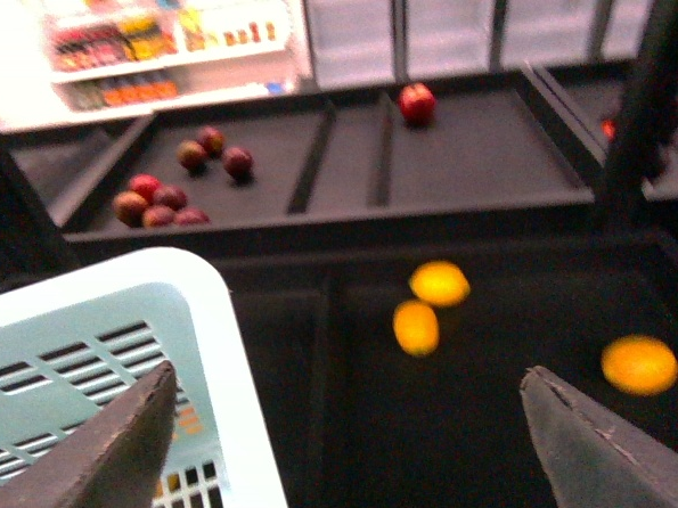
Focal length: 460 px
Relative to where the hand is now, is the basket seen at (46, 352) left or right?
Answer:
left
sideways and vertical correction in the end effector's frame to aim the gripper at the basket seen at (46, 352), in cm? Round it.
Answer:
left 14 cm / down 8 cm
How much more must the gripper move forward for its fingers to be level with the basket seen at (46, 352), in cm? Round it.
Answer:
10 cm
